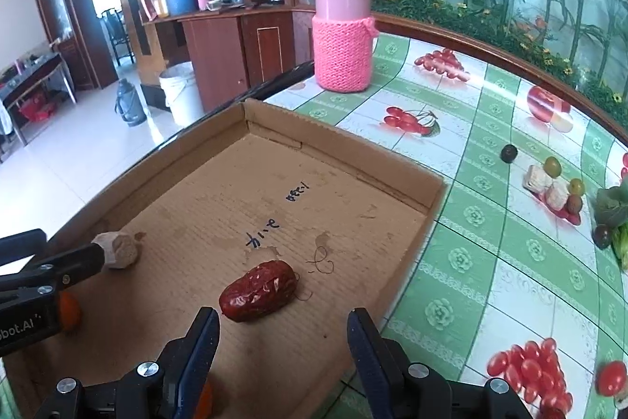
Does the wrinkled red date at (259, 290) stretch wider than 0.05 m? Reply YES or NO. NO.
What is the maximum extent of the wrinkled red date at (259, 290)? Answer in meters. 0.045
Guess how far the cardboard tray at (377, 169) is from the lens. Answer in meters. 0.208
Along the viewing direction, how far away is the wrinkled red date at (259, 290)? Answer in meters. 0.151
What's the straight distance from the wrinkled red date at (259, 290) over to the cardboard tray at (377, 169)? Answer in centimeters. 13.0
